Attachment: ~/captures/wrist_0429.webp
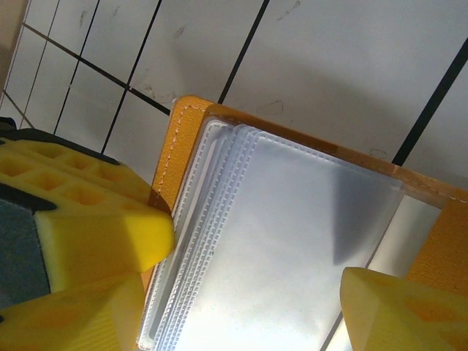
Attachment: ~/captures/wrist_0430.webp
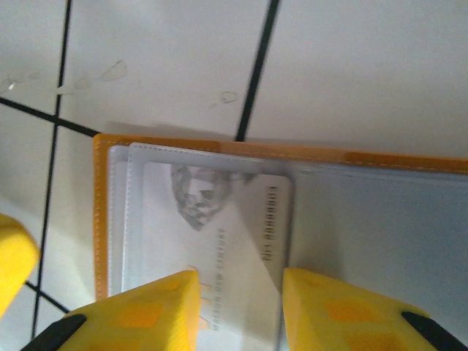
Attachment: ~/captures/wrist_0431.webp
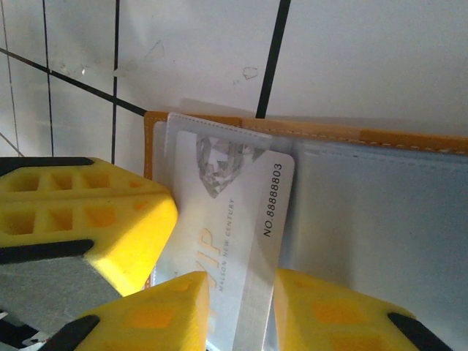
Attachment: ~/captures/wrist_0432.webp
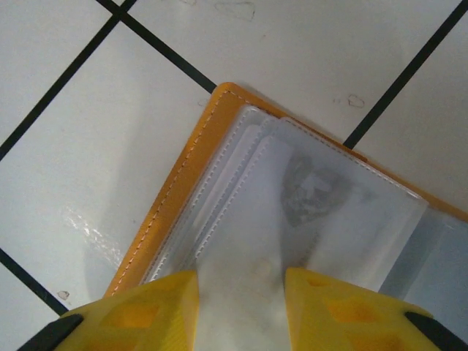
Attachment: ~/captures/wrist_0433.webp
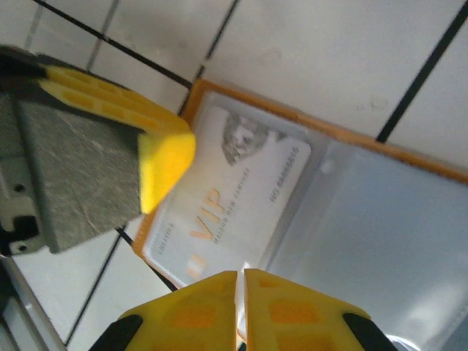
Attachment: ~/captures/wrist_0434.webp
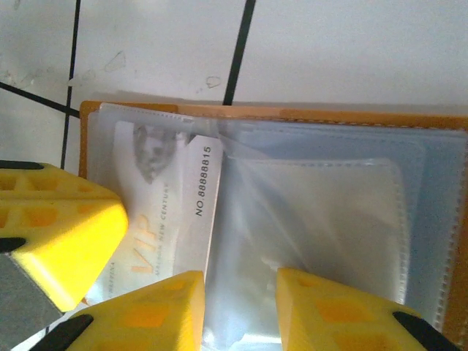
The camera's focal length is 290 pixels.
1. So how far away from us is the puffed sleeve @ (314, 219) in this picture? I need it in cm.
By my estimate, the puffed sleeve @ (314, 219) is 8.8 cm from the camera.
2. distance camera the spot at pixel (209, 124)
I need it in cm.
The distance from the camera to the spot at pixel (209, 124) comes out to 10.6 cm.
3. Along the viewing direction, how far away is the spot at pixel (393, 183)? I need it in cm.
The image puts the spot at pixel (393, 183) at a depth of 7.7 cm.
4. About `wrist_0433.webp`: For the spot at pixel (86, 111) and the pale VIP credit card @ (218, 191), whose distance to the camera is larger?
Comparing how far the spot at pixel (86, 111) and the pale VIP credit card @ (218, 191) are from the camera, the farther is the pale VIP credit card @ (218, 191).
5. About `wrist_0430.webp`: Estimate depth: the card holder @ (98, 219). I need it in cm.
Measured from the camera, the card holder @ (98, 219) is 13.5 cm away.
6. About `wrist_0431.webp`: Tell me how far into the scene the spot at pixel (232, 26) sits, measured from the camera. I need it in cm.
Looking through the camera, the spot at pixel (232, 26) is about 10.3 cm away.
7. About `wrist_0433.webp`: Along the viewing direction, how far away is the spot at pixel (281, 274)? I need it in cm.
The spot at pixel (281, 274) has a depth from the camera of 12.3 cm.
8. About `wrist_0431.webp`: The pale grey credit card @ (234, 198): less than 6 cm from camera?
nope
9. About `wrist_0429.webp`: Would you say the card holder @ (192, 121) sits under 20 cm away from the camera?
yep
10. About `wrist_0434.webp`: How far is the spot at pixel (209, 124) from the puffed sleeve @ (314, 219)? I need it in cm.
The vector from the spot at pixel (209, 124) to the puffed sleeve @ (314, 219) has a length of 5.0 cm.
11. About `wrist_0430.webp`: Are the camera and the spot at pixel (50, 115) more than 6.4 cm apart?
yep
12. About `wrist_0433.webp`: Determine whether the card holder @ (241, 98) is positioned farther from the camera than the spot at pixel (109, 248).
nope
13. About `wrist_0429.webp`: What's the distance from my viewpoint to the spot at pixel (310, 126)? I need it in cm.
The range from the camera to the spot at pixel (310, 126) is 13.5 cm.
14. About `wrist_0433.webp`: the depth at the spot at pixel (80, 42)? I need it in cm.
The camera sees the spot at pixel (80, 42) at a depth of 21.9 cm.
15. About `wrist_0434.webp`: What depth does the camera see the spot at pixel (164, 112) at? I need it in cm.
The distance between the lens and the spot at pixel (164, 112) is 11.3 cm.
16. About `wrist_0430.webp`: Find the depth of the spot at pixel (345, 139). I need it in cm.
The distance from the camera to the spot at pixel (345, 139) is 8.9 cm.
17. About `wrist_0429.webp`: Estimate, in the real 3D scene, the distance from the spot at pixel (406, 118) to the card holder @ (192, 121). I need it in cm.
The distance of the spot at pixel (406, 118) from the card holder @ (192, 121) is about 8.3 cm.
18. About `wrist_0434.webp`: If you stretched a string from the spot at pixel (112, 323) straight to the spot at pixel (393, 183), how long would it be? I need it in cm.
The spot at pixel (393, 183) lies at a distance from the spot at pixel (112, 323) of about 7.7 cm.
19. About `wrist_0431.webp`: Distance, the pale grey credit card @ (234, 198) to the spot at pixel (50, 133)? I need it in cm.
As the crow flies, the pale grey credit card @ (234, 198) to the spot at pixel (50, 133) is 21.0 cm.
